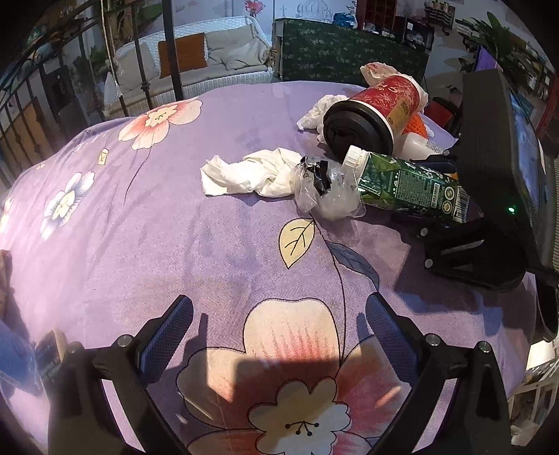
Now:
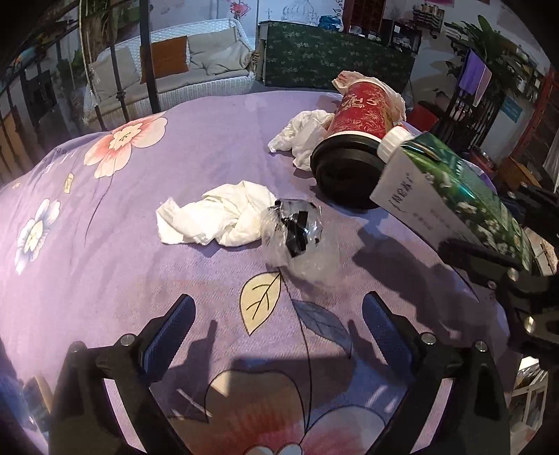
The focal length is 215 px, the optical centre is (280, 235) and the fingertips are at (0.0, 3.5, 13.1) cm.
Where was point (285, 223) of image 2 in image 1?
[311, 170]
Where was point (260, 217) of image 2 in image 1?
[293, 172]
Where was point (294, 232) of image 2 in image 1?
[319, 176]
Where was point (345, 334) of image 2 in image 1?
[372, 271]
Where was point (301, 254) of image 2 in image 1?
[327, 192]
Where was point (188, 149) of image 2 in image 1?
[224, 125]
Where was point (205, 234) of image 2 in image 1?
[250, 182]
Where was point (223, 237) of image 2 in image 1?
[263, 188]
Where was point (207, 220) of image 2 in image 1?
[250, 173]
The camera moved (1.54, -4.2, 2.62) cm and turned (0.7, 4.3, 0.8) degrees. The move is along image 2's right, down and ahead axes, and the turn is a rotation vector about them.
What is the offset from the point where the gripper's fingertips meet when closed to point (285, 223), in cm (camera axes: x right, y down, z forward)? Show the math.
Same point in image 1: (311, 170)
Lens distortion: small
Without the rotation = (311, 170) rotated by (-0.7, -4.3, -0.8) degrees = (294, 173)
Parallax in y = 173 − 223 = -50 px
Pixels from centre = 173 − 235 = -62 px
Depth = (focal length × move down − pixels from centre × move ahead) / parallax = (215 × (-4.2) − (-62) × 2.62) / (-50) = (-903 − (-162.44)) / (-50) = -740.56 / (-50) = 14.8 cm
Right of the camera = (x − centre x) × depth / focal length = (285 − 280) × 14.8 / 215 = 0.3 cm
Down from the camera = (y − centre y) × depth / focal length = (223 − 235) × 14.8 / 215 = -0.8 cm
From the fingertips = (right, down, depth) − fingertips = (0.3, -0.8, 14.8) − (0.0, 3.5, 13.1) = (0.3, -4.3, 1.7) cm
Is that point where the fingertips would close? no
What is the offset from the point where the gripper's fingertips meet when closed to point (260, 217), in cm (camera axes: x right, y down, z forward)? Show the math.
Same point in image 1: (293, 172)
Lens distortion: small
Without the rotation = (293, 172) rotated by (-0.7, -4.3, -0.8) degrees = (276, 175)
Parallax in y = 175 − 217 = -42 px
Pixels from centre = 175 − 235 = -60 px
Depth = (focal length × move down − pixels from centre × move ahead) / parallax = (215 × (-4.2) − (-60) × 2.62) / (-42) = (-903 − (-157.2)) / (-42) = -745.8 / (-42) = 17.8 cm
Right of the camera = (x − centre x) × depth / focal length = (260 − 280) × 17.8 / 215 = -1.7 cm
Down from the camera = (y − centre y) × depth / focal length = (217 − 235) × 17.8 / 215 = -1.5 cm
From the fingertips = (right, down, depth) − fingertips = (-1.7, -1.5, 17.8) − (0.0, 3.5, 13.1) = (-1.7, -5.0, 4.7) cm
Is that point where the fingertips would close? no
